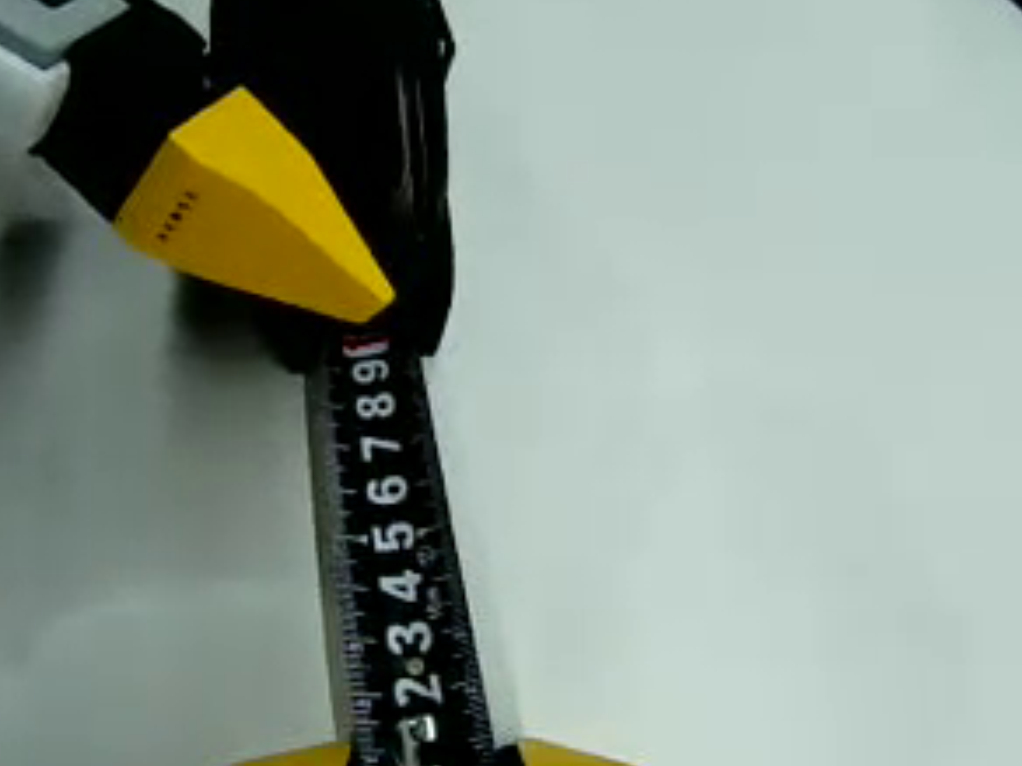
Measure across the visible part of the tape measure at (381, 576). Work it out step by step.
Physical span ≈ 2.3 cm
Edges: (326, 587), (457, 563)
Span in the image = √((457 − 326)² + (587 − 563)²) = 133 px
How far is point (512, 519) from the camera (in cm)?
15.4
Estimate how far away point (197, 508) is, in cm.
15.7
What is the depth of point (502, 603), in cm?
14.4
